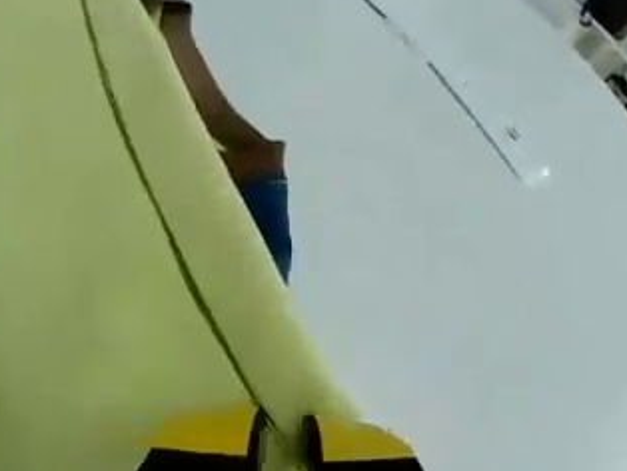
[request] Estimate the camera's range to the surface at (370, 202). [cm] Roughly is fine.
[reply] Around 19 cm.
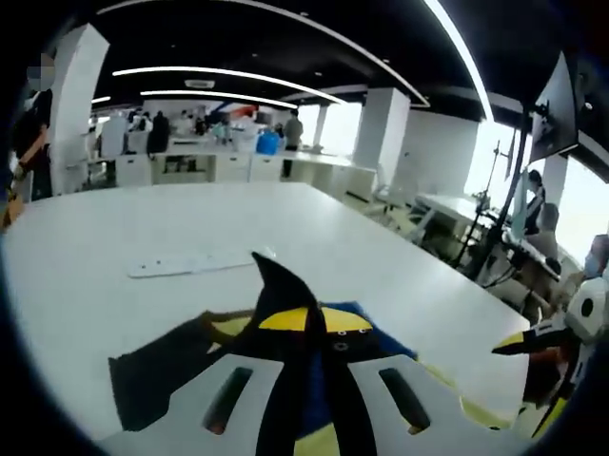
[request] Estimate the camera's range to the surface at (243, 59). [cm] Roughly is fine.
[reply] Around 301 cm.
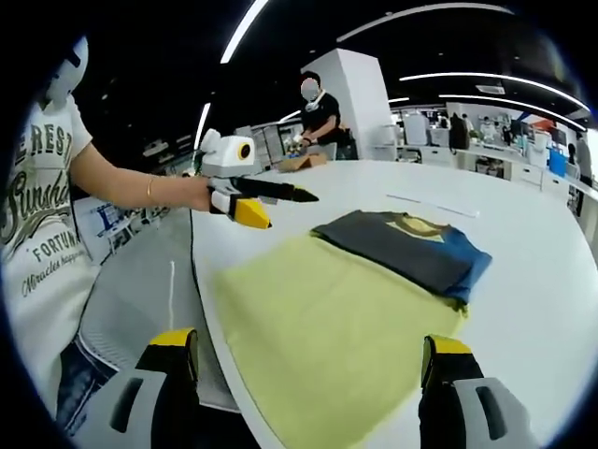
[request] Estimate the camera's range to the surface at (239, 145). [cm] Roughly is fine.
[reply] Around 26 cm.
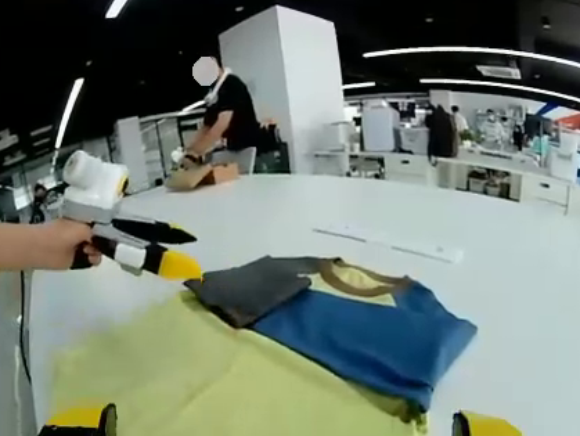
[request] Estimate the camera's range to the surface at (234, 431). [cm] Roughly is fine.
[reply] Around 18 cm.
